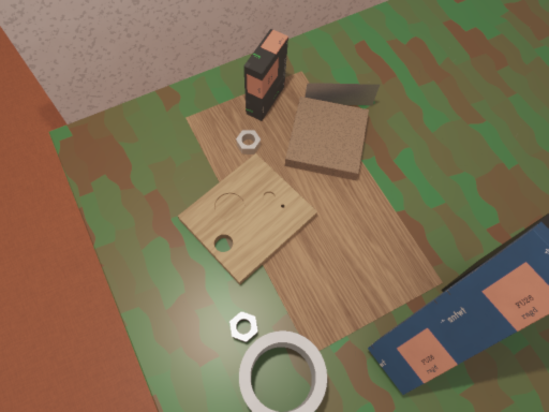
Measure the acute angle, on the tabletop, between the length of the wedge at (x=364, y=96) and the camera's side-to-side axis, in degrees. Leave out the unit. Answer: 0
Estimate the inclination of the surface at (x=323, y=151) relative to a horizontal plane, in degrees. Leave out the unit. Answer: 0
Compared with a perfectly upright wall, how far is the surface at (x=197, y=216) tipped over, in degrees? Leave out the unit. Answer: 90
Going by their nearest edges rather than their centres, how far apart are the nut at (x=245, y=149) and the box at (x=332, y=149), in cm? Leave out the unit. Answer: 4.3
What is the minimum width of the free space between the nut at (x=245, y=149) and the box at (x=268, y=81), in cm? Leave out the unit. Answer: 2.9
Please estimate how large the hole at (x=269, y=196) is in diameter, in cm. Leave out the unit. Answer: 1.7
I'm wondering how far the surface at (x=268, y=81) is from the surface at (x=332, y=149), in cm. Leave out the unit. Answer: 13.6
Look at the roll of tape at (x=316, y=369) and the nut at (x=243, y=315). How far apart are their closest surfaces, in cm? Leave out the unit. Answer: 1.1
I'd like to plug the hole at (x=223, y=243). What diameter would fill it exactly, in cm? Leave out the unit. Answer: 2.6
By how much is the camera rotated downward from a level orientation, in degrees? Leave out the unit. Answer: 66
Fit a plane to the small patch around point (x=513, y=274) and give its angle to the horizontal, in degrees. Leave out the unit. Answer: 58
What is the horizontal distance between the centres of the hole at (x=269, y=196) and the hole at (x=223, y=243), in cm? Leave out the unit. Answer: 9.4
